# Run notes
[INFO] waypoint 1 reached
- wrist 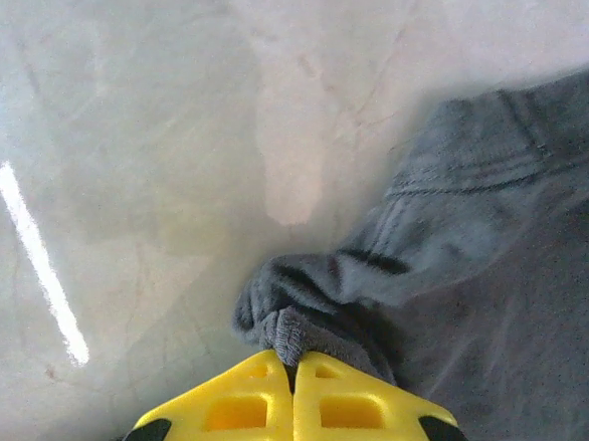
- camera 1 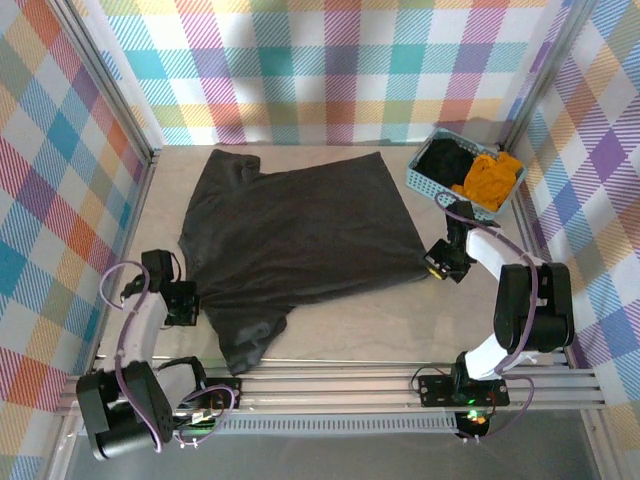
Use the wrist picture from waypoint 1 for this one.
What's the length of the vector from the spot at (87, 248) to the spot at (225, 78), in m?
0.055 m
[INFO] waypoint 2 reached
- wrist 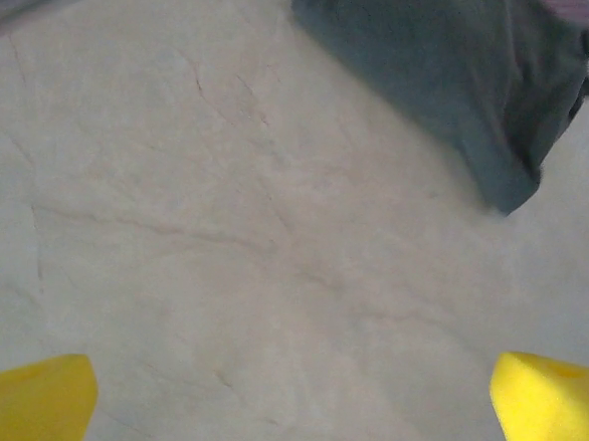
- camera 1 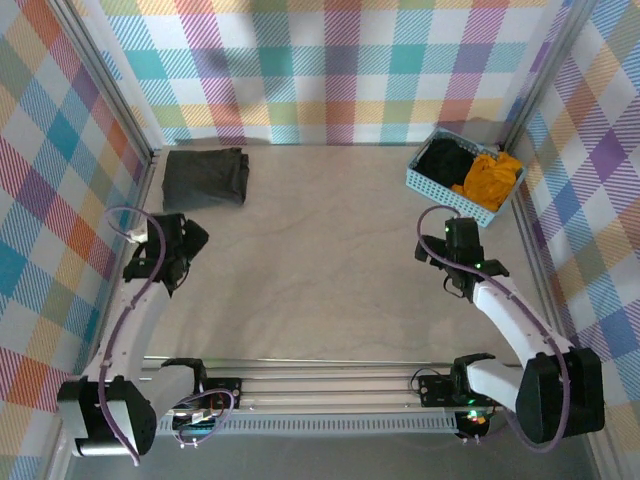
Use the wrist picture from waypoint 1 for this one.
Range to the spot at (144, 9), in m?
0.079 m
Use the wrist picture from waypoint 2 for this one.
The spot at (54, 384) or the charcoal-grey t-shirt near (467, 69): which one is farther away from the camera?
The charcoal-grey t-shirt near (467, 69)
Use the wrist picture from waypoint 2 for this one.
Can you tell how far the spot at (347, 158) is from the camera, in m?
0.290 m
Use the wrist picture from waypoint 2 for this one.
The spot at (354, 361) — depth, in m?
0.256 m
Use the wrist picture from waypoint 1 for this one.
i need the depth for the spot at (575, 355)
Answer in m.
0.162 m
